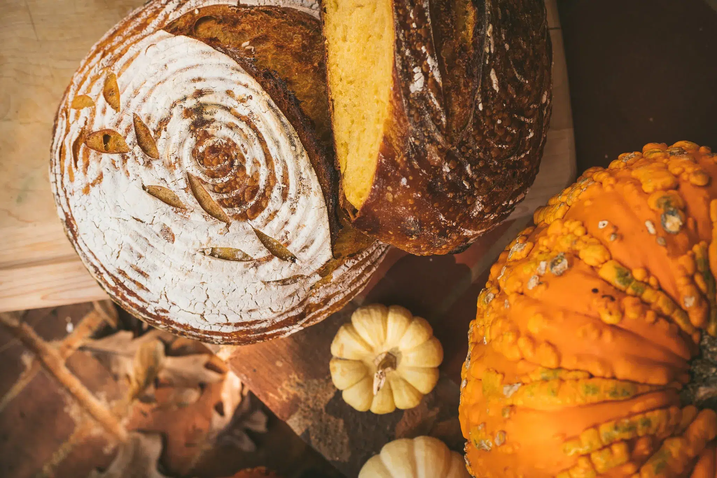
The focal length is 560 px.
- The ribbed white pumpkin at [385, 358]: how wide?
- 3.0 inches
- Work out how long the pumpkin stem at [383, 369] is.
- 1.2 inches
- Tell me the width of the pumpkin stem at [383, 369] in the real world.
- 0.6 inches
- what length is the leaf-shaped scoring cut at [206, 200]
- 1.4 inches
- Any idea how far the ribbed white pumpkin at [385, 358] is from the pumpkin stem at [383, 369]?
- 0.3 inches
